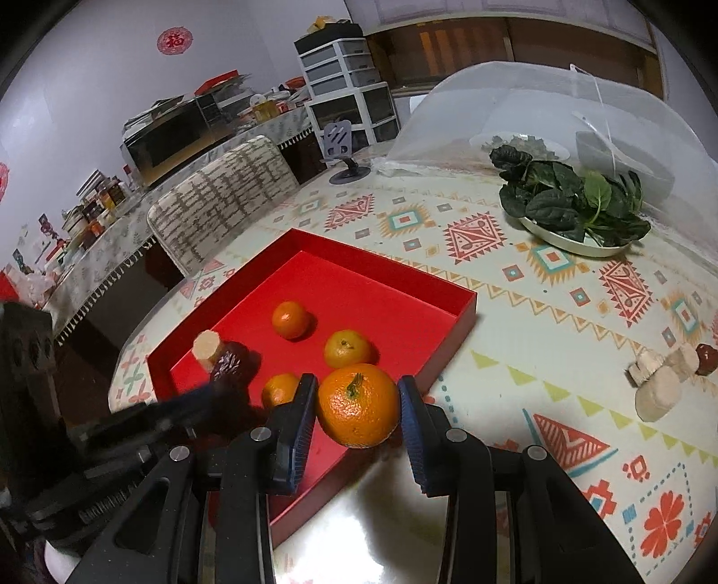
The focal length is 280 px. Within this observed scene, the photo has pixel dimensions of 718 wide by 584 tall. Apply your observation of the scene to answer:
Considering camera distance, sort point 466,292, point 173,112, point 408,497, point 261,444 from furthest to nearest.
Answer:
point 173,112 > point 466,292 > point 408,497 > point 261,444

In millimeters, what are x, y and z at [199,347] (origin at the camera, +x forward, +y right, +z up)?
(233, -149, -36)

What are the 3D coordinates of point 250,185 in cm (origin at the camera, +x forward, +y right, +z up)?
(62.5, -27.1, 32.1)

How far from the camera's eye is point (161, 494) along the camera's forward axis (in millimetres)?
48

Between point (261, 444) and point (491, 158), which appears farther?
point (491, 158)

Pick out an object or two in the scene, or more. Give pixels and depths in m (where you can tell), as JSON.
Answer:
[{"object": "red-brown fruit", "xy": [706, 356]}, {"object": "mesh food cover", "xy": [539, 103]}, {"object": "chair", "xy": [224, 198], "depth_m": 0.583}, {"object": "large mandarin", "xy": [358, 406], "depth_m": 0.100}]

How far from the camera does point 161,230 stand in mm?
497

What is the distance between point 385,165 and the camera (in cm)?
43.9

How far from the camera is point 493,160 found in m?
0.265

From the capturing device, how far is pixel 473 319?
0.631ft

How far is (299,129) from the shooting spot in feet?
4.266

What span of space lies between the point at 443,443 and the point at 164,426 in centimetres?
11.6

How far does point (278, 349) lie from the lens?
0.238m

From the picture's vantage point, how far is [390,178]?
1.415ft

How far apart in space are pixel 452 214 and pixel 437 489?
0.314 m

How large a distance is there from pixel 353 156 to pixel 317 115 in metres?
1.036

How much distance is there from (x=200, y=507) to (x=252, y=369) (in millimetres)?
184

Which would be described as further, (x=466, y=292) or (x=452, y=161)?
(x=452, y=161)
